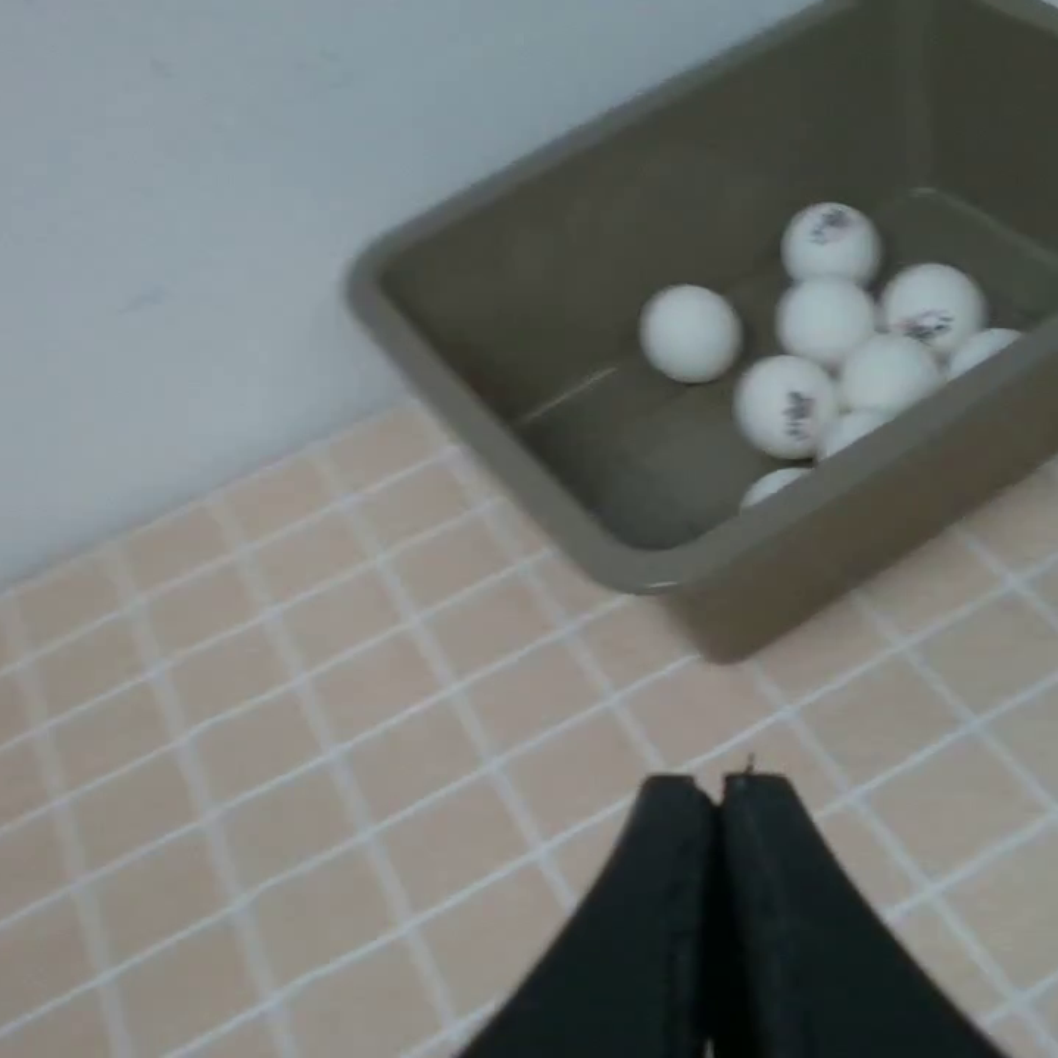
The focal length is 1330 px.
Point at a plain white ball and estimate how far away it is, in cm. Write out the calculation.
Pixel: (823, 320)
Edge pixels: (809, 359), (841, 280)
Size in the image = √((841 − 809)² + (359 − 280)²) = 85 px
Actual size ≈ 3.5 cm
Distance from the camera = focal length × actual size / size in the image = 1330 × 3.5 / 85 = 54.8 cm
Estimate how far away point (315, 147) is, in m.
0.509
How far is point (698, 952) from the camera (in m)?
0.087
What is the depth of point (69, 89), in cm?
45.3
